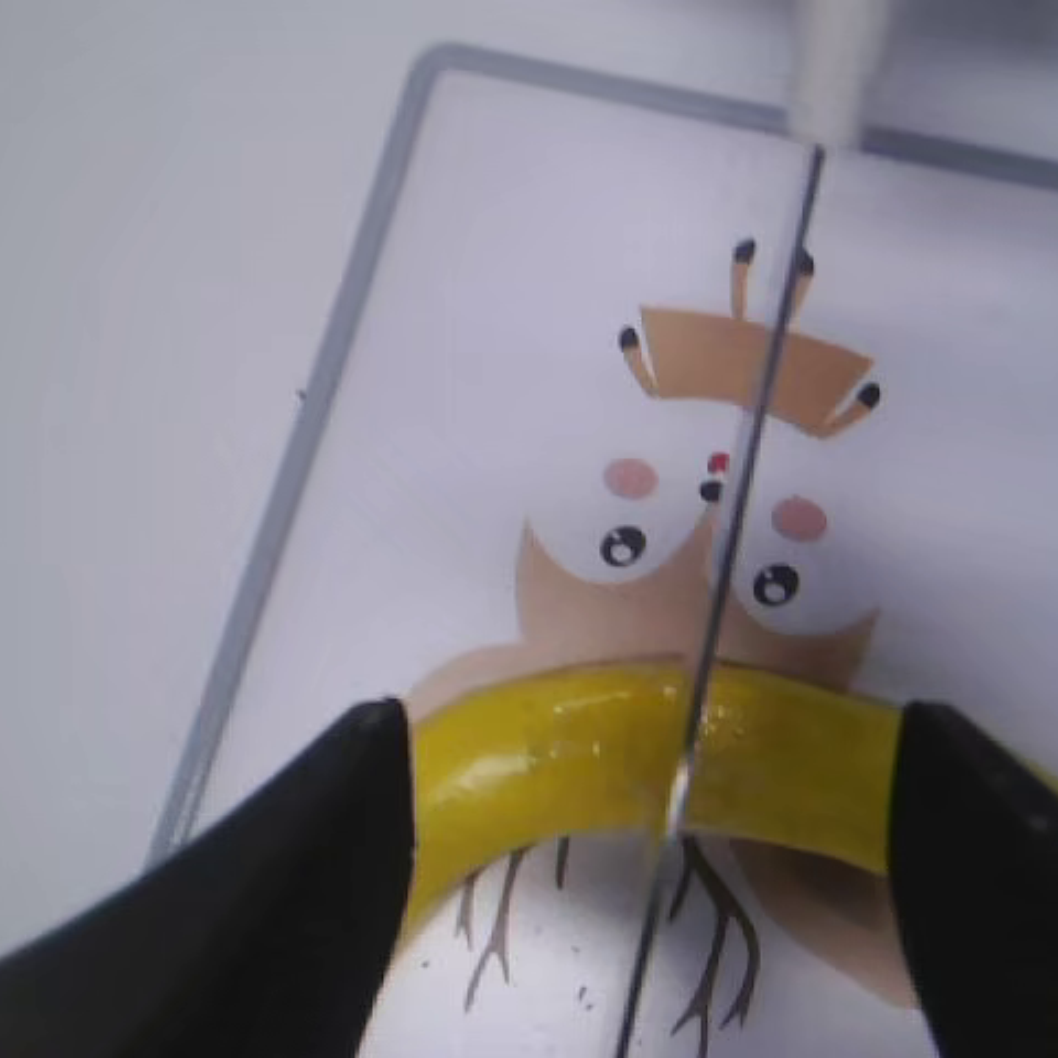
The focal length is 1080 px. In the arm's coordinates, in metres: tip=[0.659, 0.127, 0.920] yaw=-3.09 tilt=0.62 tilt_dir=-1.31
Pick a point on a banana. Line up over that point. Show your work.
Banana: at (538, 759)
Where the gripper would land: (711, 784)
Error right in the picture ≈ -0.035 m
Error up in the picture ≈ 0.005 m
Picture right, in the arm's axes = (cos(yaw), sin(yaw)) = (cos(-3.09), sin(-3.09)) = (-0.999, -0.052)
Picture up, in the arm's axes = (-sin(yaw), cos(yaw)) = (0.052, -0.999)
Move = error right · picture right + error up · picture up = -0.035 · (-0.999, -0.052) + 0.005 · (0.052, -0.999) = (0.035, -0.003) m
New position = tip + move = (0.659, 0.127) + (0.035, -0.003) = (0.694, 0.124) m
Length of the move = √(0.035² + (-0.003)²) = 0.035 m
Lined up before the move (within 0.02 m)? 0.035 ≥ 0.02, so no
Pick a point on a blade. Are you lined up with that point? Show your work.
Blade: at (752, 424)
Where the gripper would land: (711, 784)
Error right in the picture ≈ 0.008 m
Error up in the picture ≈ 0.086 m
Picture right, in the arm's axes = (cos(yaw), sin(yaw)) = (cos(-3.09), sin(-3.09)) = (-0.999, -0.052)
Picture up, in the arm's axes = (-sin(yaw), cos(yaw)) = (0.052, -0.999)
Move = error right · picture right + error up · picture up = 0.008 · (-0.999, -0.052) + 0.086 · (0.052, -0.999) = (-0.004, -0.086) m
New position = tip + move = (0.659, 0.127) + (-0.004, -0.086) = (0.655, 0.041) m
Length of the move = √((-0.004)² + (-0.086)²) = 0.086 m
Lined up (within 0.02 m)? 0.086 ≥ 0.02, so no
